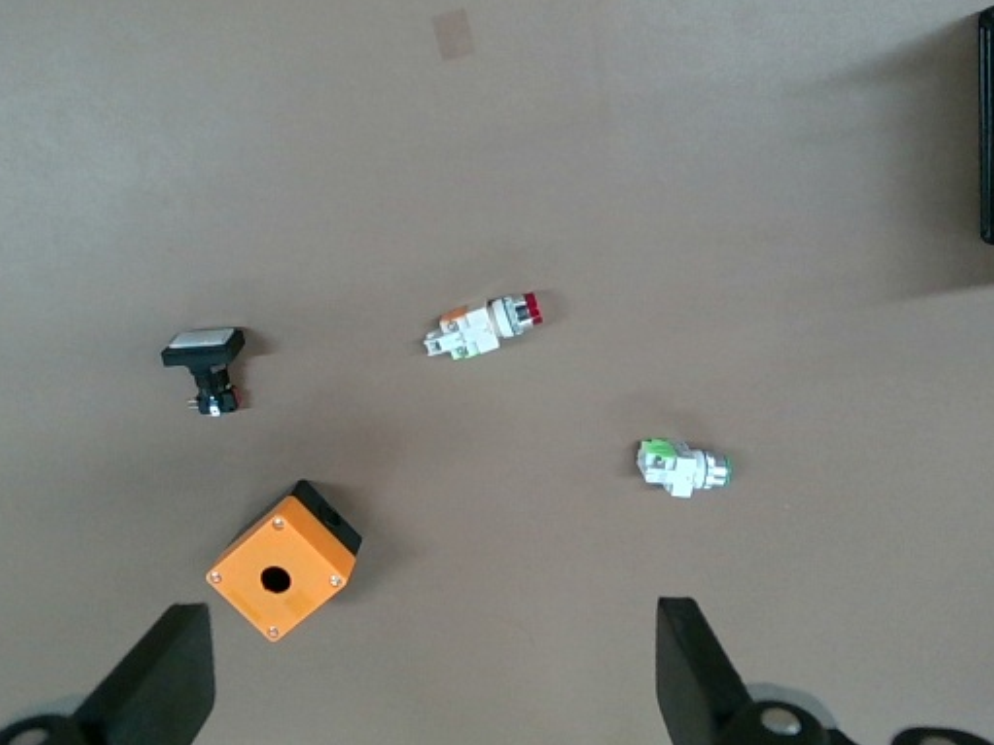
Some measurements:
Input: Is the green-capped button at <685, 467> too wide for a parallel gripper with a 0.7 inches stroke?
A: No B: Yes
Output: B
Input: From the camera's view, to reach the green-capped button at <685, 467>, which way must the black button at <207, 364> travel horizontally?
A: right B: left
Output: A
